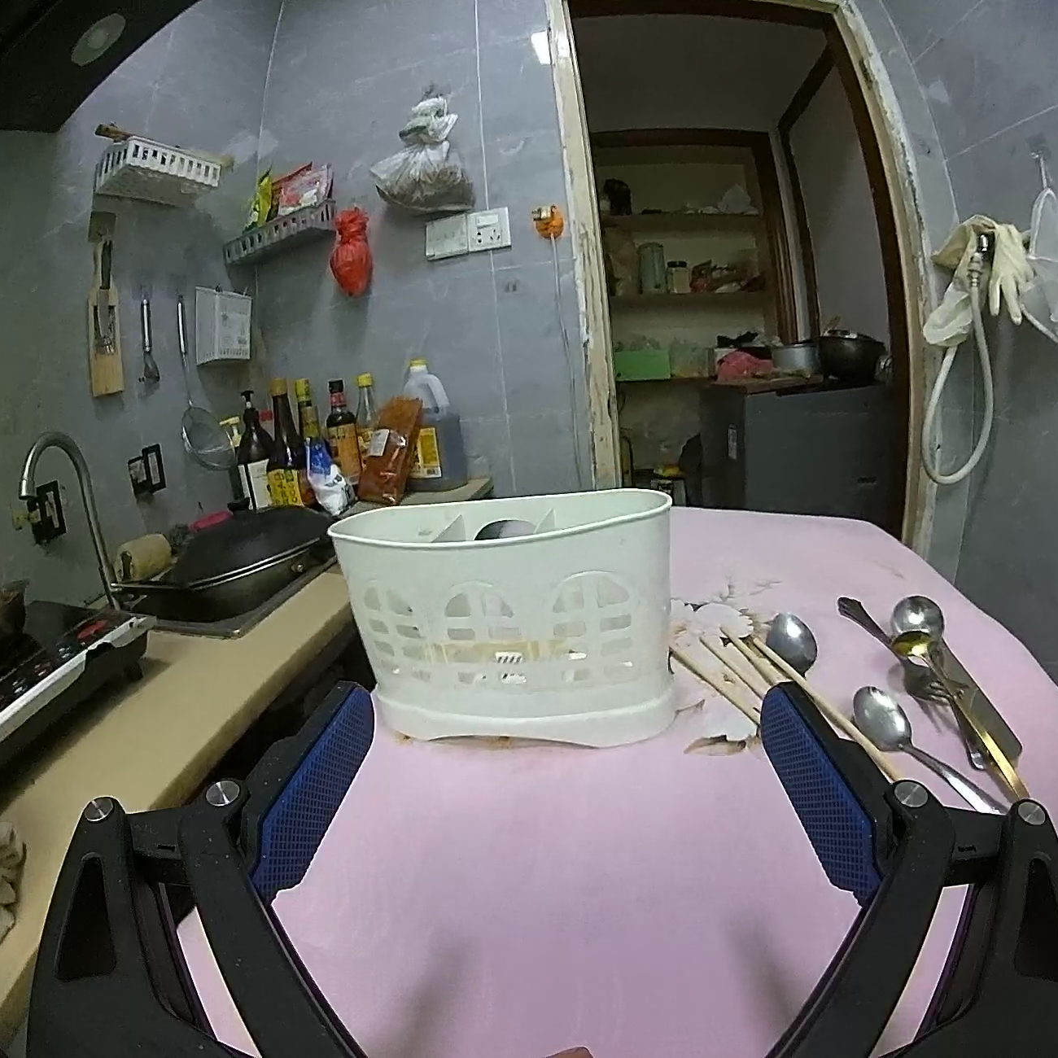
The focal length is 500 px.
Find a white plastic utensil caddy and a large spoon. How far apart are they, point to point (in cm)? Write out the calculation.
White plastic utensil caddy: at (539, 633), depth ≈ 24.0 cm
Large spoon: at (877, 714), depth ≈ 22.9 cm
Gap in the image plane ≈ 19.5 cm
Depth gap = 24.0 - 22.9 = 1.1 cm
Straight-line distance = √(gap in the image plane² + depth gap²) = √(19.5² + 1.1²) = 19.5 cm
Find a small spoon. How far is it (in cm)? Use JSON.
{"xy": [792, 640], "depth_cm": 32.0}
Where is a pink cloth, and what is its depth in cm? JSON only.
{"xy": [629, 902], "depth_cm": 16.3}
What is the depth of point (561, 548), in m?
0.225
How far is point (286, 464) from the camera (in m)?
0.808
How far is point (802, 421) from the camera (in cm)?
121.0
